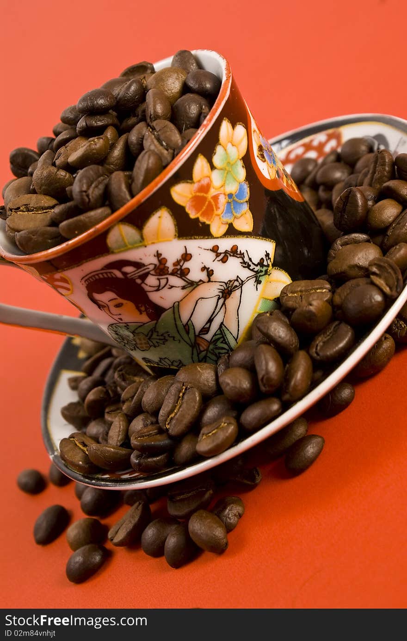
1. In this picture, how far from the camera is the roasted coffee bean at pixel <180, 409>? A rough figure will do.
0.18 metres
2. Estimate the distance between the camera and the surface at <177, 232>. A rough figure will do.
0.17 metres
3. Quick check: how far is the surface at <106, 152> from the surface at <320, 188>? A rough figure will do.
0.07 metres
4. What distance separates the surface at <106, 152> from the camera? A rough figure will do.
0.18 metres
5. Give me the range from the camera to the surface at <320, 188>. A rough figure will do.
0.23 metres
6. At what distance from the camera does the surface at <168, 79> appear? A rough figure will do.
0.19 metres
